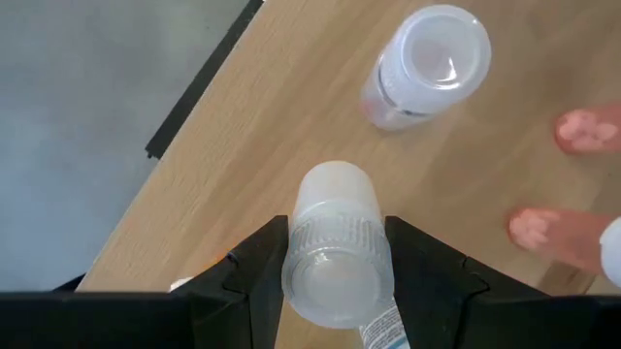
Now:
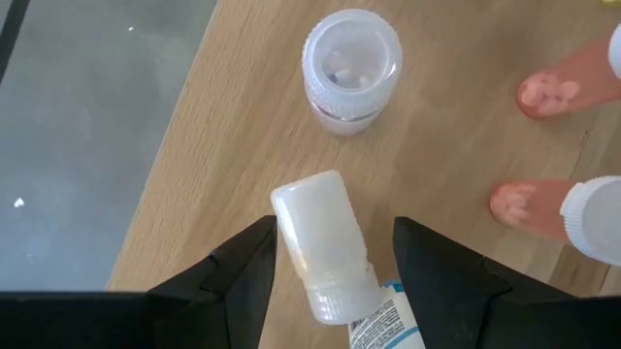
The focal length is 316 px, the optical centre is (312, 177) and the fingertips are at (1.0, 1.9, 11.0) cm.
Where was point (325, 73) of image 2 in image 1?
[412, 59]
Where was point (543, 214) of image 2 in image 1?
[560, 241]
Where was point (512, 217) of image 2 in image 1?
[530, 240]
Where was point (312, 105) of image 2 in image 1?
[375, 89]
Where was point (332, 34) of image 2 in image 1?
[425, 25]
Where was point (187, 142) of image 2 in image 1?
[227, 105]
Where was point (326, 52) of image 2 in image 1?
[416, 39]
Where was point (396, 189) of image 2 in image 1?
[422, 193]
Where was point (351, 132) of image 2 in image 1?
[394, 128]
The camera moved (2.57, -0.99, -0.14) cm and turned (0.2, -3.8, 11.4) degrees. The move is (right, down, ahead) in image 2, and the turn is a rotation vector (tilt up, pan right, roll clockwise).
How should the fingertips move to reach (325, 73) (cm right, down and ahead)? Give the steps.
Same point in image 1: (412, 59)
Lens distortion: small
Corrected for the turn = (412, 59) rotated by (-0.2, 3.8, -11.4) degrees = (409, 38)
Shift in x = 409 - 325 = 84 px
Pixels from centre = 409 - 312 = 97 px
Depth = (focal length × move right - pixels from centre × move ahead) / shift = (316 × 2.57 - 97 × (-0.14)) / 84 = (812.12 - (-13.58)) / 84 = 825.7 / 84 = 9.8 cm
Right of the camera = (x - centre x) × depth / focal length = (325 - 312) × 9.8 / 316 = 0.4 cm
Down from the camera = (y - centre y) × depth / focal length = (73 - 177) × 9.8 / 316 = -3.2 cm
From the fingertips = (right, down, depth) - fingertips = (0.4, -3.2, 9.8) - (1.0, 1.9, 11.0) = (-0.6, -5.1, -1.2) cm
Between the fingers? no
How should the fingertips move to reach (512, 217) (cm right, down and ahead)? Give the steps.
Same point in image 1: (530, 240)
Lens distortion: small
Corrected for the turn = (530, 240) rotated by (-0.2, 3.8, -11.4) degrees = (571, 196)
Shift in x = 571 - 512 = 59 px
Pixels from centre = 571 - 312 = 259 px
Depth = (focal length × move right - pixels from centre × move ahead) / shift = (316 × 2.57 - 259 × (-0.14)) / 59 = (812.12 - (-36.26)) / 59 = 848.38 / 59 = 14.4 cm
Right of the camera = (x - centre x) × depth / focal length = (512 - 312) × 14.4 / 316 = 9.1 cm
Down from the camera = (y - centre y) × depth / focal length = (217 - 177) × 14.4 / 316 = 1.8 cm
From the fingertips = (right, down, depth) - fingertips = (9.1, 1.8, 14.4) - (1.0, 1.9, 11.0) = (8.1, -0.1, 3.4) cm
Between the fingers? no
